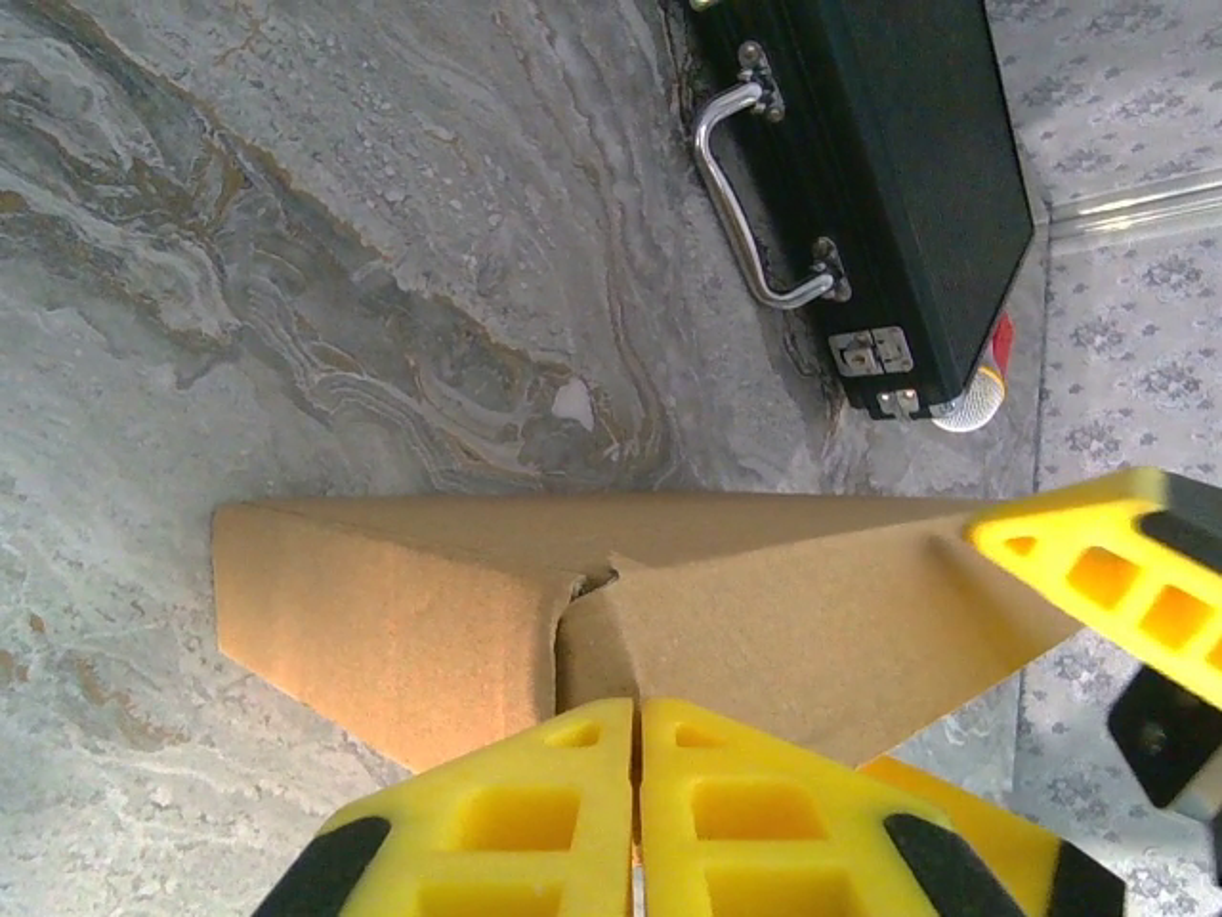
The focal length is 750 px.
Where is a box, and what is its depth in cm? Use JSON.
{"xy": [434, 621], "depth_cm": 12.3}
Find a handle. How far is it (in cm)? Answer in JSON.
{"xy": [749, 94], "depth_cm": 32.4}
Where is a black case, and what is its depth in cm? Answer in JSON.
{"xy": [888, 161], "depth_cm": 34.0}
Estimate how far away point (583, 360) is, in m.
0.289
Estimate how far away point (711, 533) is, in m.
0.145
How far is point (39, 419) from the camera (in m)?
0.167
